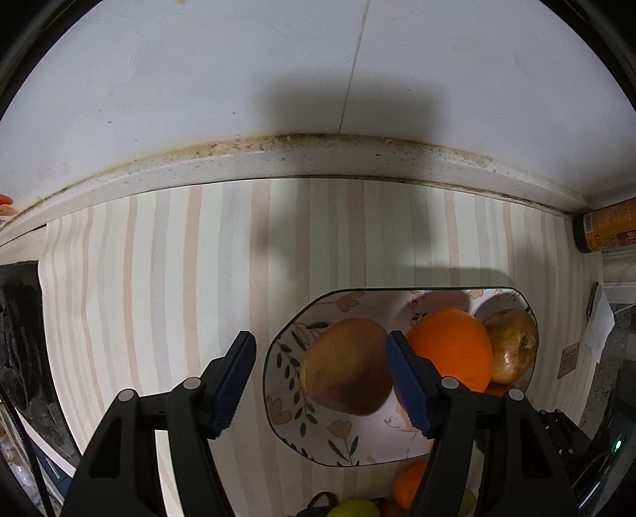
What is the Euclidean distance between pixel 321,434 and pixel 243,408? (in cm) 7.2 cm
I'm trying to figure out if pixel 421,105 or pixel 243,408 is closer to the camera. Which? pixel 421,105
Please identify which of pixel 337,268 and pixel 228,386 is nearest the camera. pixel 228,386
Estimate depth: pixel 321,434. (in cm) 17.2 cm
